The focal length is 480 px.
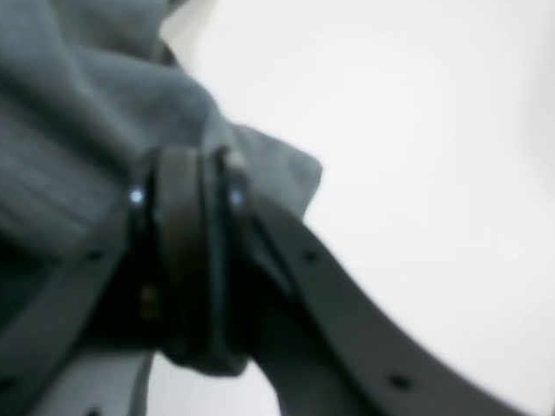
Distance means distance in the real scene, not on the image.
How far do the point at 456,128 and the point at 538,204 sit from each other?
5.7cm

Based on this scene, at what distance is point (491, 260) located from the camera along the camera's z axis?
24.2cm

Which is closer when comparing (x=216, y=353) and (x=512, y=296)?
(x=216, y=353)

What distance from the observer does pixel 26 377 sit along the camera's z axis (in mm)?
55

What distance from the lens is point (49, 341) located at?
61 millimetres

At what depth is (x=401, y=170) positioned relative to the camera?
0.753 ft

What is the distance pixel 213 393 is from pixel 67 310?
134 millimetres

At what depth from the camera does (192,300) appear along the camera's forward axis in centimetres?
9.1

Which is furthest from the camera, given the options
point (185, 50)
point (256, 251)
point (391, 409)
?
point (185, 50)

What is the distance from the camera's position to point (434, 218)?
0.233 m

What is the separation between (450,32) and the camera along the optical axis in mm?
247

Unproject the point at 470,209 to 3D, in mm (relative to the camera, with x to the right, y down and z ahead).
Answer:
(89, 1, 241)

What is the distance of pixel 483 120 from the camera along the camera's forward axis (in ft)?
0.816

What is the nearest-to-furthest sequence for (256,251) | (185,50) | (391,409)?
(391,409) < (256,251) < (185,50)

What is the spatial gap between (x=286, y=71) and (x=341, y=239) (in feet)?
0.255

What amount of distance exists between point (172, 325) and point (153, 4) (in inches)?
5.20

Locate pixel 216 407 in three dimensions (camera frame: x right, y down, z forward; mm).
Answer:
(-25, 80, 188)

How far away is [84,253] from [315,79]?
15.9 cm

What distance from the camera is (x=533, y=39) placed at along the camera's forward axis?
0.265m

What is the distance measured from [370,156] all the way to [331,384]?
168 millimetres

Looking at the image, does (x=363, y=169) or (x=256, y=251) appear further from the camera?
(x=363, y=169)

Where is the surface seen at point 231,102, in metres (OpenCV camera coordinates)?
(-0.020, -0.045, 0.204)

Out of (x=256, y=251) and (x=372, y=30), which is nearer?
(x=256, y=251)
